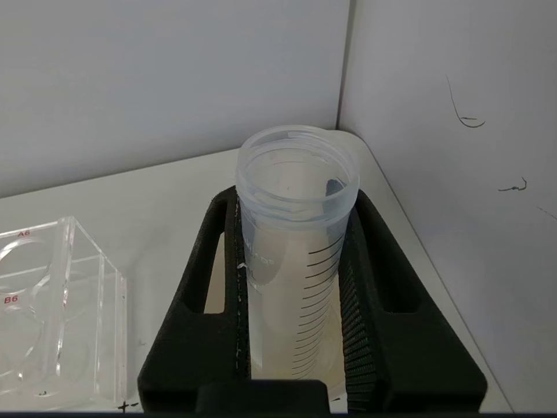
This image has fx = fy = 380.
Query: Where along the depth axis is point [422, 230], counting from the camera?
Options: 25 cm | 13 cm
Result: 25 cm
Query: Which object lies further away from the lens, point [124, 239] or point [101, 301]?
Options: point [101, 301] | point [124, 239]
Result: point [124, 239]
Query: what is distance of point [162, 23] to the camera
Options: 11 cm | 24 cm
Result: 24 cm
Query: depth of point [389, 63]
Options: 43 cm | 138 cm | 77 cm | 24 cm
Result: 24 cm
